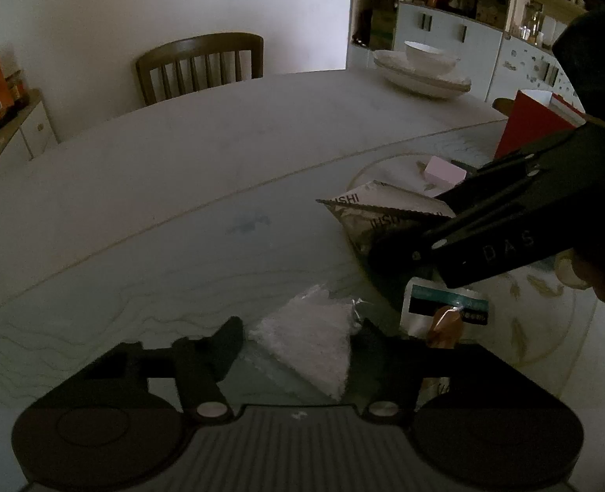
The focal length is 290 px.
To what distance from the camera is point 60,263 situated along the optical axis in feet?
0.637

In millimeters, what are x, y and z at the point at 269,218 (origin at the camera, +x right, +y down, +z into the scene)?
(-26, -22, 233)

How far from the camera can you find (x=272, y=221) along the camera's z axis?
0.232 m

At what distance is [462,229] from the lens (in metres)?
0.104

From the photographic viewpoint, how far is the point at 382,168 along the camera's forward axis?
0.289 m

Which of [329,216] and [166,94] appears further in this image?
[166,94]

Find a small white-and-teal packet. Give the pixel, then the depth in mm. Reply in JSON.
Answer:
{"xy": [444, 301], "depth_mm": 157}

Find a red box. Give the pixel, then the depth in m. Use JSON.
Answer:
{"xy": [532, 125], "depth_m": 0.255}

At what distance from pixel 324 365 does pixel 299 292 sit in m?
0.055

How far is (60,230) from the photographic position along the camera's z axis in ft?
0.721

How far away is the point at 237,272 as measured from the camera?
198 millimetres

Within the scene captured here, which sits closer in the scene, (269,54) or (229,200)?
(229,200)

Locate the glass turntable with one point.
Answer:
(543, 325)

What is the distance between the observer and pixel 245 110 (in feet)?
1.228

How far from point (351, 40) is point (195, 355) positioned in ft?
10.899

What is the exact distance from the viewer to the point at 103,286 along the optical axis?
0.601ft

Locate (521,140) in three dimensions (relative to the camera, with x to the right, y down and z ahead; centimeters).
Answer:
(27.8, -13.5, 27.8)

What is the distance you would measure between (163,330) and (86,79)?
1.060 metres

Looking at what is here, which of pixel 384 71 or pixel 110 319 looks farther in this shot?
pixel 384 71

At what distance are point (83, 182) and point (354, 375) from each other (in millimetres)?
343
